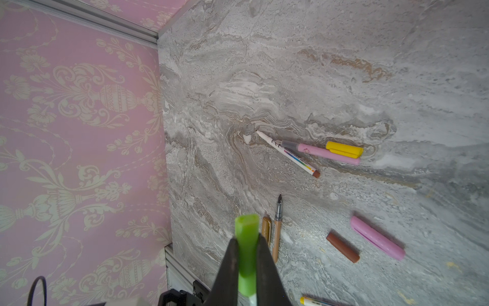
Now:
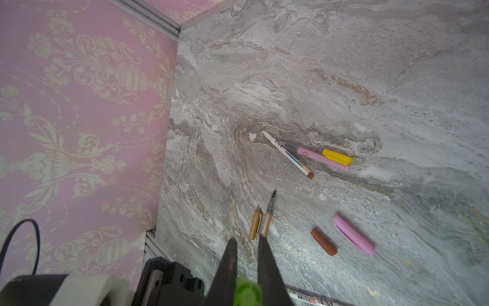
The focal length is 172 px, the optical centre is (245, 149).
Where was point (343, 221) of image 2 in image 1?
[361, 222]
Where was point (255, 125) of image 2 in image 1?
[248, 126]
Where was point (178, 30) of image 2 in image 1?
[156, 37]
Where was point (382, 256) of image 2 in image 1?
[415, 259]
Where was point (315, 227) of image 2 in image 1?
[330, 231]
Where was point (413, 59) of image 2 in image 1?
[423, 11]
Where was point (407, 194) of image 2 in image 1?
[437, 182]
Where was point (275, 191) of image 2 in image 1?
[280, 195]
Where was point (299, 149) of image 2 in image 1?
[299, 146]
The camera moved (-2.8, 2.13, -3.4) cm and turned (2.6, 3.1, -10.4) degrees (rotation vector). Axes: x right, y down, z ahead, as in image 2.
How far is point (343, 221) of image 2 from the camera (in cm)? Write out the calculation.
Match in image 1: (361, 222)
Lens distortion: small
Without the rotation = (361, 222) rotated by (-2.6, -3.1, 10.4) degrees = (335, 248)
Disparity in y = 248 - 221 = 27 px
Pixels from centre = 248 - 149 = 99 px
Depth = (focal length * move down - pixels from centre * move ahead) / disparity = (172 * 2.13 - 99 * (-3.4)) / 27 = (366.36 - (-336.6)) / 27 = 702.96 / 27 = 26.0 cm
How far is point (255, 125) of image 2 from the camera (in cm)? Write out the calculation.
Match in image 1: (248, 126)
Lens distortion: small
Without the rotation = (248, 126) rotated by (-2.6, -3.1, 10.4) degrees = (242, 134)
Disparity in x = 242 - 255 = -13 px
Pixels from centre = 242 - 245 = -3 px
Depth = (focal length * move right - pixels from centre * move ahead) / disparity = (172 * (-2.8) - (-3) * (-3.4)) / (-13) = (-481.6 - 10.2) / (-13) = -491.8 / (-13) = 37.8 cm
